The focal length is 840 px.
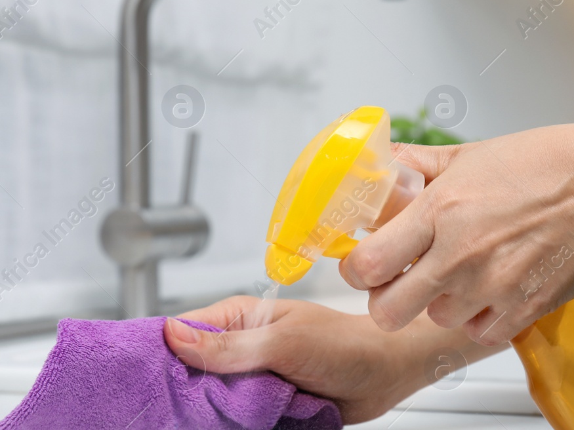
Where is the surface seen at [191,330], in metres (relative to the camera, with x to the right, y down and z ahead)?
(-0.05, 0.06, 0.44)

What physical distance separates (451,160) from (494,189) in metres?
0.05

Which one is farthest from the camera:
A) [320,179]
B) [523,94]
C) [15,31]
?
[523,94]

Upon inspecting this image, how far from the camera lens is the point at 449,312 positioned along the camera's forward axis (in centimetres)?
40

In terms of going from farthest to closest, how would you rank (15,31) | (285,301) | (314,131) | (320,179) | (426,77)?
(426,77)
(314,131)
(15,31)
(285,301)
(320,179)

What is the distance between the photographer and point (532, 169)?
0.39 meters

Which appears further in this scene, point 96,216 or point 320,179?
point 96,216

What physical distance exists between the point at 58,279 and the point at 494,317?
24.0 inches

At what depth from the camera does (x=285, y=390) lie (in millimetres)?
446

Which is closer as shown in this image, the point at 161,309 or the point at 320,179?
the point at 320,179

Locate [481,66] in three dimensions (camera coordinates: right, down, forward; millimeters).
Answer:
(392, -299, 1687)

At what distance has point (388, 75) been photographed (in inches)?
55.8

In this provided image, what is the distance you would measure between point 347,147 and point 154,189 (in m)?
0.67

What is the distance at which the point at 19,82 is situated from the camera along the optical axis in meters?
0.84

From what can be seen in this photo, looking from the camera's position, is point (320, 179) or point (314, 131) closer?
point (320, 179)

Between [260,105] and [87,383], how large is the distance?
0.80 metres

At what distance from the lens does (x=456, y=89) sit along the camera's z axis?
1592 millimetres

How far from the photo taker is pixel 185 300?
3.32 feet

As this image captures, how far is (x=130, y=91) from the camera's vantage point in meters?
0.86

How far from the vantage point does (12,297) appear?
33.1 inches

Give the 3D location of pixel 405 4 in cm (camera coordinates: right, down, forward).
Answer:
(20, -36, 144)

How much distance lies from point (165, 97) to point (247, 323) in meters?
0.58

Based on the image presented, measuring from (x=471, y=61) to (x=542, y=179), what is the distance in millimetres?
1317
